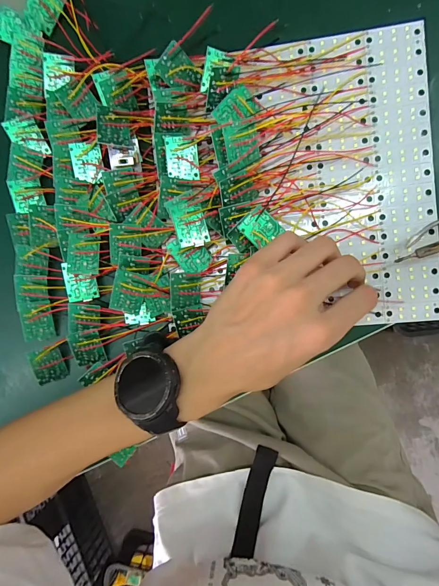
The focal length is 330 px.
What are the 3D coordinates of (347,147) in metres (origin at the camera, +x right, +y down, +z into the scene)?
(0.106, -0.121, 0.278)

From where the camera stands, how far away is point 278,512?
0.391 m

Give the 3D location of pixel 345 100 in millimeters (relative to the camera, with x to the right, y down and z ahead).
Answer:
(104, -159, 276)

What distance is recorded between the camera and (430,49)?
26.8 cm

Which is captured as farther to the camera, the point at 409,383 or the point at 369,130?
the point at 409,383

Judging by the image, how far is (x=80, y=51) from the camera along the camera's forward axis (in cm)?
29.6

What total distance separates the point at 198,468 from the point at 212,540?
7.6 centimetres

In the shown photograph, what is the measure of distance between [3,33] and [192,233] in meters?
0.251

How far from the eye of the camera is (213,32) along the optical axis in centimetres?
29.1

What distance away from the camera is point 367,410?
1.358ft

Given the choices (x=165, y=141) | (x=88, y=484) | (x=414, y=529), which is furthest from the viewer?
(x=88, y=484)

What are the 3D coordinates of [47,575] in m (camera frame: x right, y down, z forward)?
(-0.127, 0.209, 0.248)

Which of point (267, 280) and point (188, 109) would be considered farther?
point (188, 109)

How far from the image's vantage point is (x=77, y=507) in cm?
102.7

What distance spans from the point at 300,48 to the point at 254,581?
18.02 inches

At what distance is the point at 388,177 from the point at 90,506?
125.8cm

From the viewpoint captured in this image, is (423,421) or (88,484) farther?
(88,484)

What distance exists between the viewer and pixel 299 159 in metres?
0.283

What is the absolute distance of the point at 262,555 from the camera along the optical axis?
1.200 ft

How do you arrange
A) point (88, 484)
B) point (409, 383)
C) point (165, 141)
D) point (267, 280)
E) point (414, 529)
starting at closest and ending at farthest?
point (267, 280)
point (165, 141)
point (414, 529)
point (409, 383)
point (88, 484)

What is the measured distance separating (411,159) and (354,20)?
12.5 cm

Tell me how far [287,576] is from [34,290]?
346mm

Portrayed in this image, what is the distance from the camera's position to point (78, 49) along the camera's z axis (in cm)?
29.6
